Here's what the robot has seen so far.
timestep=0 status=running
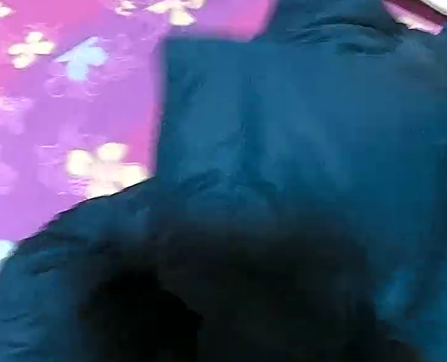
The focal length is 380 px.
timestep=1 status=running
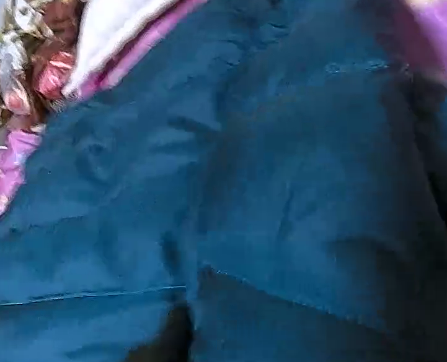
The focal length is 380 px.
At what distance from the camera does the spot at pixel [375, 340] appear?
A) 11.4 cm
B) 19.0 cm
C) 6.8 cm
C) 6.8 cm
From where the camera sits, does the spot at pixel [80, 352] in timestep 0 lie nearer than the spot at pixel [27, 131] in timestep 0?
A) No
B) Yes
B) Yes
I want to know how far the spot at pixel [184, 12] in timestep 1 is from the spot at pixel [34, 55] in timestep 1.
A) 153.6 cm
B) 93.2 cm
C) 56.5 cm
C) 56.5 cm
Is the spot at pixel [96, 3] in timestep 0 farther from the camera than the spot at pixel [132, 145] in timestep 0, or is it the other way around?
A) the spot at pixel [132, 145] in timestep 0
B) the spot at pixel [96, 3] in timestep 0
B) the spot at pixel [96, 3] in timestep 0
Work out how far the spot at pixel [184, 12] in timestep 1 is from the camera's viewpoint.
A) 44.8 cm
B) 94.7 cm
A) 44.8 cm
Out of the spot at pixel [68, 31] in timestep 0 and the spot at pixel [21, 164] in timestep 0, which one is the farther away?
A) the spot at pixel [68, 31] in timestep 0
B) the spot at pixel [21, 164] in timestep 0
A) the spot at pixel [68, 31] in timestep 0
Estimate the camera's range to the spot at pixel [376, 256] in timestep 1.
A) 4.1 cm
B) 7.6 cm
B) 7.6 cm
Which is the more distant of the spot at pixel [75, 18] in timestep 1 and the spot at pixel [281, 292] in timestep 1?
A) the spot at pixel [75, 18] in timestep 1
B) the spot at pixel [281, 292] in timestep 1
A) the spot at pixel [75, 18] in timestep 1
